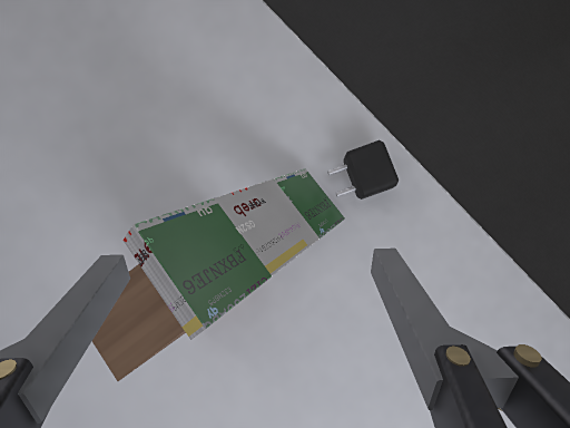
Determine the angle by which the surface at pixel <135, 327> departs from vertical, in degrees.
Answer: Approximately 90 deg.
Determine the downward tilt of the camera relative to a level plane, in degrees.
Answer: Approximately 83 deg.
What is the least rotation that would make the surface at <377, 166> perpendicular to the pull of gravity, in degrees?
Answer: Approximately 0 deg.
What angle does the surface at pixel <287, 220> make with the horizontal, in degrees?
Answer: Approximately 57 deg.
